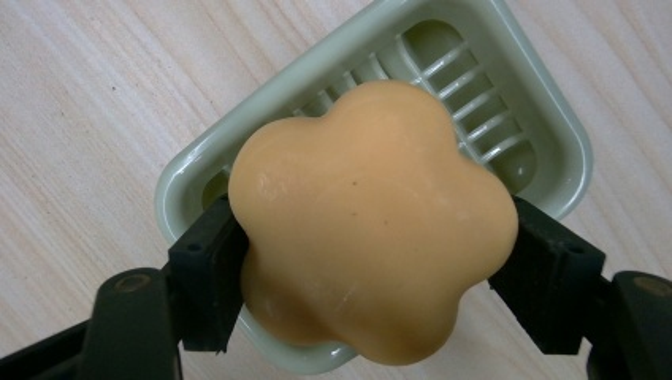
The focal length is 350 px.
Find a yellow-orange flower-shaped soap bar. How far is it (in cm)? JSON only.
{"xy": [376, 217], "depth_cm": 6.7}
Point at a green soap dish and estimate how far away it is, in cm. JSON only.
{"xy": [449, 45], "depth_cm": 11.6}
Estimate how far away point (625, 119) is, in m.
0.132
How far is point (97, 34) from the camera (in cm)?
13.0
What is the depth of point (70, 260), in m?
0.143
